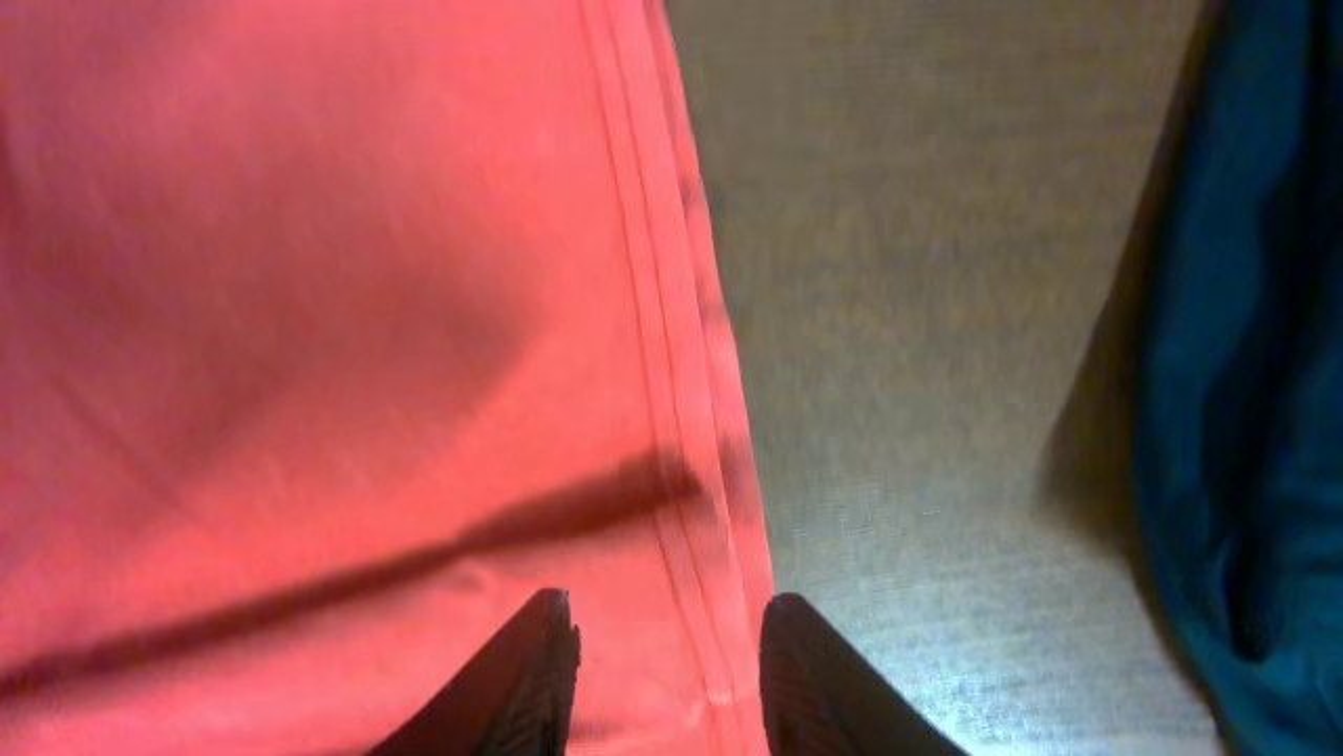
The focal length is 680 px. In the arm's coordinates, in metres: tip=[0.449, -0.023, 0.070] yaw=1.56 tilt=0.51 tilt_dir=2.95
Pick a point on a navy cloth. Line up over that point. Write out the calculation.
Navy cloth: pixel (1239, 442)
Going straight down, the gripper lands at: (635, 537)
Gap right in the image ≈ 0.148 m
Gap up in the image ≈ 0.025 m
Image right, in the arm's axes = (cos(yaw), sin(yaw)) = (cos(1.56), sin(1.56)) = (0.011, 1.000)
Image up, in the arm's axes = (-sin(yaw), cos(yaw)) = (-1.000, 0.011)
Move = gap right × image right + gap up × image up = 0.148 × (0.011, 1.000) + 0.025 × (-1.000, 0.011) = (-0.023, 0.148) m
New position = tip + move = (0.449, -0.023) + (-0.023, 0.148) = (0.426, 0.125) m
Length of the move = √((-0.023)² + 0.148²) = 0.150 m
Lined up before moving (within 0.02 m)? 0.150 ≥ 0.02, so no
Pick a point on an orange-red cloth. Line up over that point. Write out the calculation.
Orange-red cloth: pixel (374, 408)
Going straight down, the gripper lands at: (635, 537)
Gap right in the image ≈ -0.064 m
Gap up in the image ≈ 0.032 m
Image right, in the arm's axes = (cos(yaw), sin(yaw)) = (cos(1.56), sin(1.56)) = (0.011, 1.000)
Image up, in the arm's axes = (-sin(yaw), cos(yaw)) = (-1.000, 0.011)
Move = gap right × image right + gap up × image up = -0.064 × (0.011, 1.000) + 0.032 × (-1.000, 0.011) = (-0.033, -0.064) m
New position = tip + move = (0.449, -0.023) + (-0.033, -0.064) = (0.416, -0.087) m
Length of the move = √((-0.033)² + (-0.064)²) = 0.072 m
Lined up before moving (within 0.02 m)? 0.072 ≥ 0.02, so no
